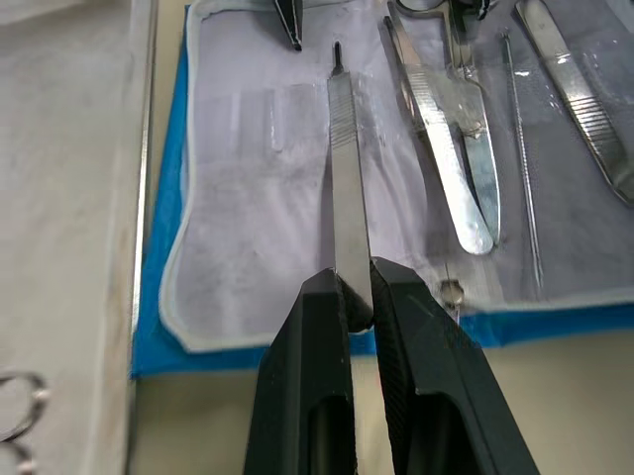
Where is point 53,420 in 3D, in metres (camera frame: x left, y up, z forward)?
(0.082, -0.058, 0.120)

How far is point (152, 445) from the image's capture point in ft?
0.34

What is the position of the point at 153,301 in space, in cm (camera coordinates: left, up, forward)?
(4.7, -1.9, 11.2)

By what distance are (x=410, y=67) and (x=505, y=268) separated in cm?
8.4

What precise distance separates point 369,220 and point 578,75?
0.297ft

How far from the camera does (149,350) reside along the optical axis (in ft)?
0.34

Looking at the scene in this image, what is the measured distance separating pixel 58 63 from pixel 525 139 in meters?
0.23

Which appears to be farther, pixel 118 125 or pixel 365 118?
pixel 118 125

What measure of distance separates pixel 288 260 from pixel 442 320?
4.9 cm

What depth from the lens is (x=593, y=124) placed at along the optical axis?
12.3 cm

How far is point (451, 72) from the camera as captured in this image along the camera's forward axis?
0.14m

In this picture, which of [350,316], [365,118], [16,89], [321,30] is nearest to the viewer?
[350,316]

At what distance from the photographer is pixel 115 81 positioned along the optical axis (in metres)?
0.19

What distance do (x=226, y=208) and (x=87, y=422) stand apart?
0.252 feet

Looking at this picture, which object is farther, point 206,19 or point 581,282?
point 206,19

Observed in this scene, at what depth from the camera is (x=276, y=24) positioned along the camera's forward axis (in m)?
0.17

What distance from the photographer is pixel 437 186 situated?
12.2 cm

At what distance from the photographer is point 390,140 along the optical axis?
131 mm

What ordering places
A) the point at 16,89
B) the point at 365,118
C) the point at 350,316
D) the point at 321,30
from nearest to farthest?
the point at 350,316 → the point at 365,118 → the point at 321,30 → the point at 16,89

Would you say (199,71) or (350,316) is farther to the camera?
(199,71)

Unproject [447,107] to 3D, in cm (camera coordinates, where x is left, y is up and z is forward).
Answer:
(-4.5, 4.4, 13.5)

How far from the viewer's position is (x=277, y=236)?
11.4 cm

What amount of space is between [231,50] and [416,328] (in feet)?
0.45
